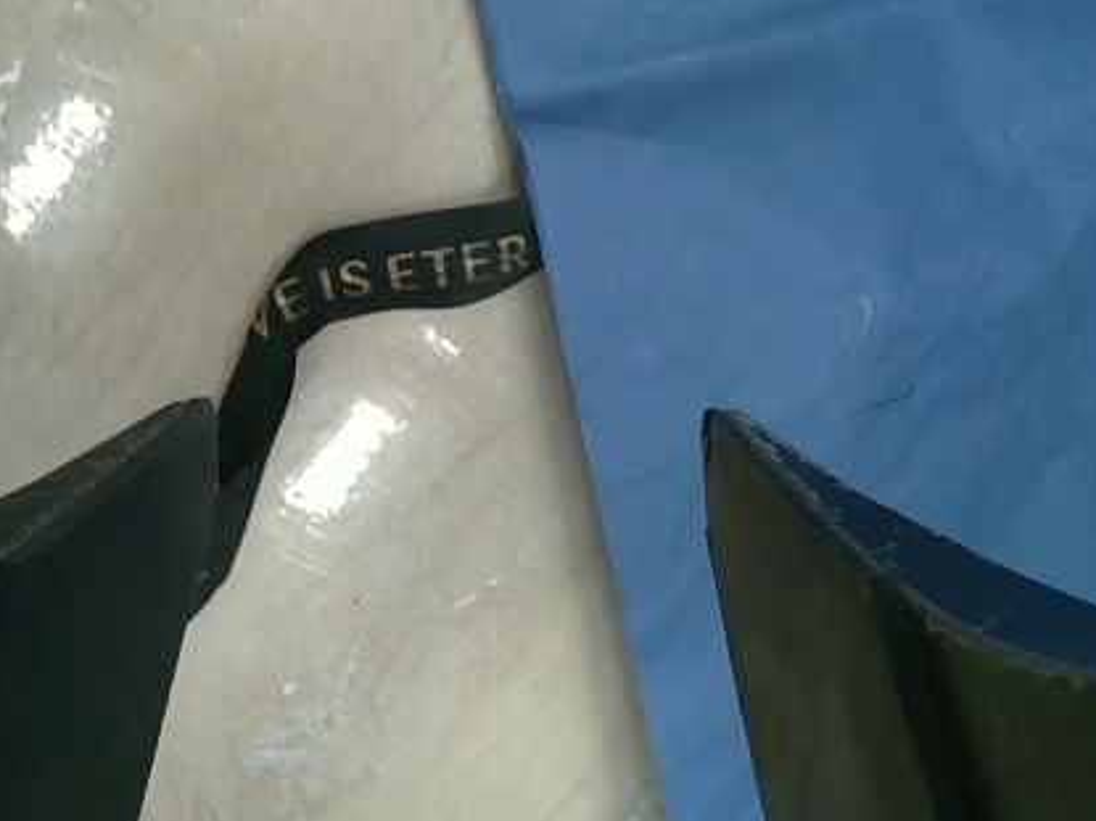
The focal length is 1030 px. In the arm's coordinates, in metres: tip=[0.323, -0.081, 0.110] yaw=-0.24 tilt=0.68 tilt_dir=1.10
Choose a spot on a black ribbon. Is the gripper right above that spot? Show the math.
Black ribbon: at (452, 257)
Going straight down, the gripper lands at: (399, 293)
Error right in the image ~ 0.012 m
Error up in the image ~ 0.008 m
Image right, in the arm's axes = (cos(yaw), sin(yaw)) = (cos(-0.24), sin(-0.24)) = (0.971, -0.238)
Image up, in the arm's axes = (-sin(yaw), cos(yaw)) = (0.238, 0.971)
Move = error right * image right + error up * image up = 0.012 * (0.971, -0.238) + 0.008 * (0.238, 0.971) = (0.014, 0.005) m
New position = tip + move = (0.323, -0.081) + (0.014, 0.005) = (0.337, -0.076) m
Length of the move = sqrt(0.014**2 + 0.005**2) = 0.015 m
Lined up (within 0.02 m)? 0.015 < 0.02, so yes
